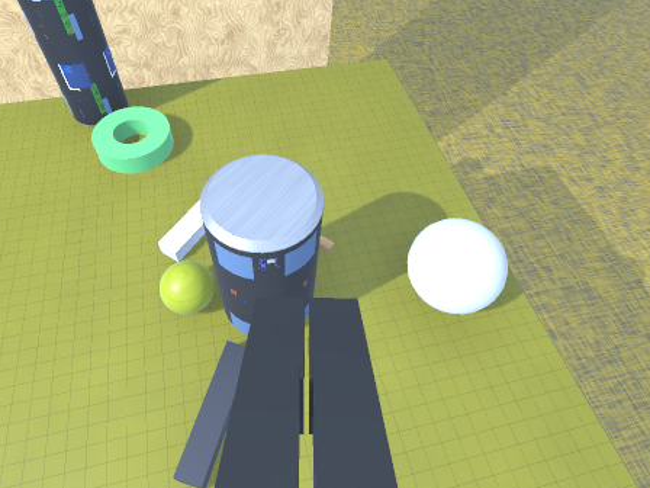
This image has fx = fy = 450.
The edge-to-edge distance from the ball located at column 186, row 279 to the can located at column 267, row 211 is 0.5 cm.
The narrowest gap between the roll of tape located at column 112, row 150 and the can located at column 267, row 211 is 13.5 cm.
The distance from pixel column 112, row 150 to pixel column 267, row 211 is 22.7 cm.
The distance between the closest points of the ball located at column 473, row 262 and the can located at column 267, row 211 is 6.7 cm.
